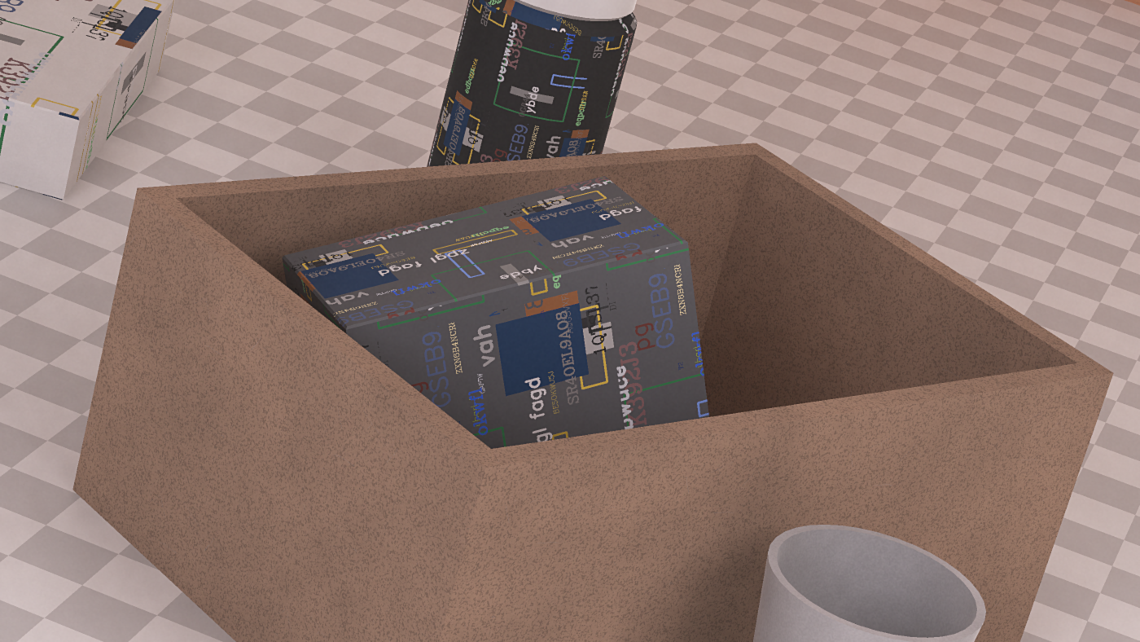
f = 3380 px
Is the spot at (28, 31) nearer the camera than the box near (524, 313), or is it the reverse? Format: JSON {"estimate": "box near (524, 313)"}
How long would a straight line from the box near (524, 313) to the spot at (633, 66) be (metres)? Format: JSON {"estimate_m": 0.66}
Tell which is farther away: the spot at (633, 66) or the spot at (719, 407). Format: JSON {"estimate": "spot at (633, 66)"}
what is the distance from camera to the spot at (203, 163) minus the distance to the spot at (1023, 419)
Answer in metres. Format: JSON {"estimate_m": 0.31}
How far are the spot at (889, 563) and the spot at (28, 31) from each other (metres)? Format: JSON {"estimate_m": 0.55}
